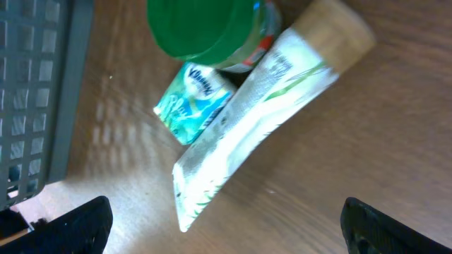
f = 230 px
Along the gripper's forward direction, how far do the fingertips have left to the pale green packet located at (200, 92), in centimetres?
=> The pale green packet located at (200, 92): 12.1cm.
To center the pale green packet located at (200, 92) on the gripper's axis, what sideways and vertical motion is required, in centimetres?
=> The move is 2.1cm to the left and 1.6cm up.
